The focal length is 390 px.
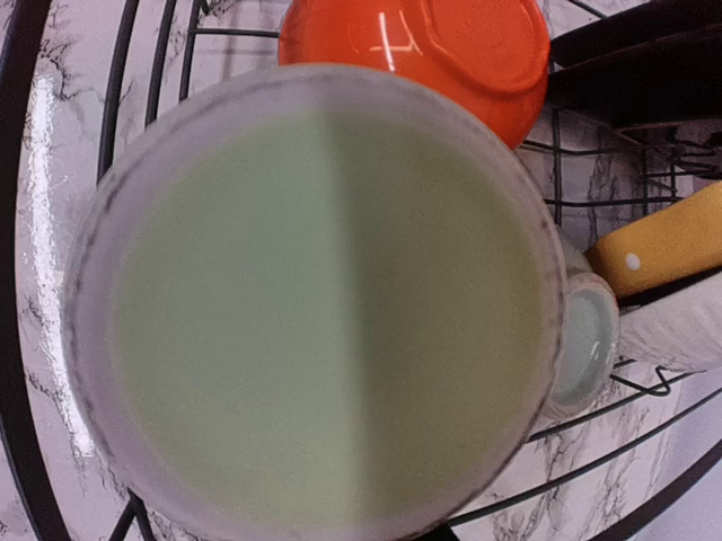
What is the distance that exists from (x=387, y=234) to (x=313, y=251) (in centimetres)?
1.5

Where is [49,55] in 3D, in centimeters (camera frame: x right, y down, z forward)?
(-14.3, -10.0, 12.5)

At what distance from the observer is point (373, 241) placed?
2.89 inches

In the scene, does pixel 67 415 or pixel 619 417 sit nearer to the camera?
pixel 67 415

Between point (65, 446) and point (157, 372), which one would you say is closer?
point (157, 372)

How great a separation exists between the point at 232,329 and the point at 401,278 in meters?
0.033

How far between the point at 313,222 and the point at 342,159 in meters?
0.013

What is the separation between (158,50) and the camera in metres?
0.139

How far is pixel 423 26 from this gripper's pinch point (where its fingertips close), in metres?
0.121

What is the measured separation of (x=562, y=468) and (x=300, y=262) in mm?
280

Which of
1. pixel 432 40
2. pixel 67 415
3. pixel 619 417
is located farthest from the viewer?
pixel 619 417

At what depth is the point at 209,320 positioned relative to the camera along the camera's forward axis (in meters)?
0.066

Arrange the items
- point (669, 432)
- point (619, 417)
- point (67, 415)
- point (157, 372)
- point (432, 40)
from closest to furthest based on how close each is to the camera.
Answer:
point (157, 372) → point (432, 40) → point (67, 415) → point (619, 417) → point (669, 432)

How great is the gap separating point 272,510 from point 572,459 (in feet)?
0.885

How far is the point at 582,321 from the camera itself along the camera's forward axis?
4.78 inches

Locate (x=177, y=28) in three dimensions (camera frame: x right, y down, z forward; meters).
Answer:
(-0.080, -0.110, 0.143)

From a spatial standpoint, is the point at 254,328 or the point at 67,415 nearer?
the point at 254,328

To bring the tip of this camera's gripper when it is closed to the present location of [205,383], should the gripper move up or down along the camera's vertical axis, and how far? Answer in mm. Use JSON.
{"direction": "up", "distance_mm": 30}

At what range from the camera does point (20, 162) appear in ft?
0.418

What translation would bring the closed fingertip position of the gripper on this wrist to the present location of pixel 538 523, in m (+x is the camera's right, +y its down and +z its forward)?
(0.146, 0.152, 0.144)

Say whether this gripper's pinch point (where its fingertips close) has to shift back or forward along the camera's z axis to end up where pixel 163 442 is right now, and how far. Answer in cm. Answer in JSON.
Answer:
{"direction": "back", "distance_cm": 3.2}

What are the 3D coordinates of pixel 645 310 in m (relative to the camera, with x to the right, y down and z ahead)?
(0.111, 0.016, 0.118)

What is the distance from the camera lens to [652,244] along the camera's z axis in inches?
4.48

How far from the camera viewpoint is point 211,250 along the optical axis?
66 mm

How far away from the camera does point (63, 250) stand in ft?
0.453

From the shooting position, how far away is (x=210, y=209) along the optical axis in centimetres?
6.6

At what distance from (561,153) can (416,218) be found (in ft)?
0.601
